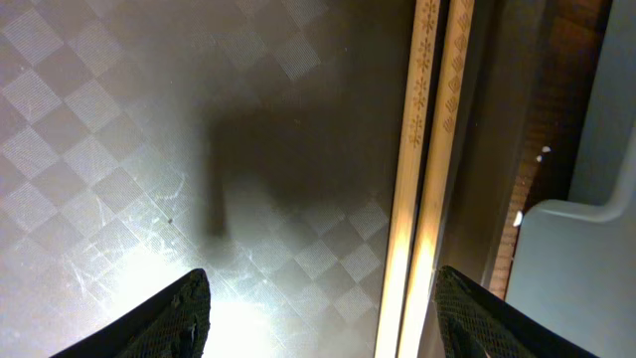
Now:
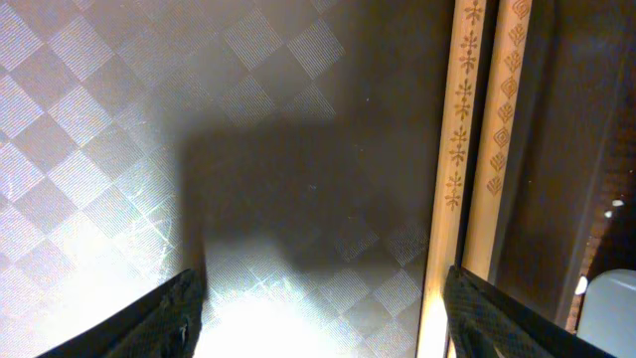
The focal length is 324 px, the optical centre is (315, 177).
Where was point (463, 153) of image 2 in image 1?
[423, 100]
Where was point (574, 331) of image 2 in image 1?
[512, 258]
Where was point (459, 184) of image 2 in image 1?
[420, 126]
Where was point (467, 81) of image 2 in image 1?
[427, 39]
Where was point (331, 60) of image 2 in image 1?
[316, 17]
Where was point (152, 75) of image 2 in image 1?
[163, 21]
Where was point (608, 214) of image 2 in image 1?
[539, 158]
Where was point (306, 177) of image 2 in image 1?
[294, 116]
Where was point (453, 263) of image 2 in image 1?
[415, 193]
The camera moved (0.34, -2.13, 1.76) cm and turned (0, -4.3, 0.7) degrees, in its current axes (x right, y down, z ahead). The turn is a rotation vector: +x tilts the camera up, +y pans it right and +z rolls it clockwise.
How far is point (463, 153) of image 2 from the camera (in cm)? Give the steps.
In image 1: (423, 100)
Lens distortion: small
Without the rotation = (423, 100) rotated by (0, 4.3, -0.7) degrees = (450, 96)
Parallax in y = 96 - 153 = -57 px
Pixels from centre = 96 - 177 = -81 px
Depth = (focal length · move down - pixels from centre · move ahead) / parallax = (324 · (-2.13) - (-81) · 1.76) / (-57) = (-690.12 - (-142.56)) / (-57) = -547.56 / (-57) = 9.6 cm
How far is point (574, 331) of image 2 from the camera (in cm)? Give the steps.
In image 1: (512, 258)
Lens distortion: small
Without the rotation = (512, 258) rotated by (0, 4.3, -0.7) degrees = (548, 259)
Parallax in y = 259 - 331 = -72 px
Pixels from centre = 259 - 177 = 82 px
Depth = (focal length · move down - pixels from centre · move ahead) / parallax = (324 · (-2.13) - 82 · 1.76) / (-72) = (-690.12 - 144.32) / (-72) = -834.44 / (-72) = 11.6 cm
